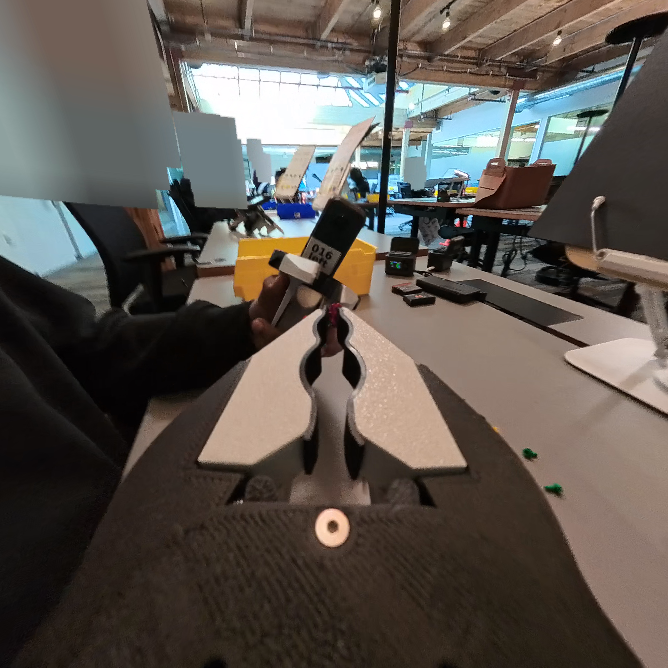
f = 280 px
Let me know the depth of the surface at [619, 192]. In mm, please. approx. 335 millimeters
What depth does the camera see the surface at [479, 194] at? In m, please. approx. 2.146 meters
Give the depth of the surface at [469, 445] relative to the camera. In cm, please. approx. 6.8 centimeters
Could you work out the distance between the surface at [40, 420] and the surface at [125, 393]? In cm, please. approx. 13.1 centimeters
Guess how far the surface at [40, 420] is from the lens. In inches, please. approx. 7.8 inches
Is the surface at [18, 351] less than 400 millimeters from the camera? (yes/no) yes
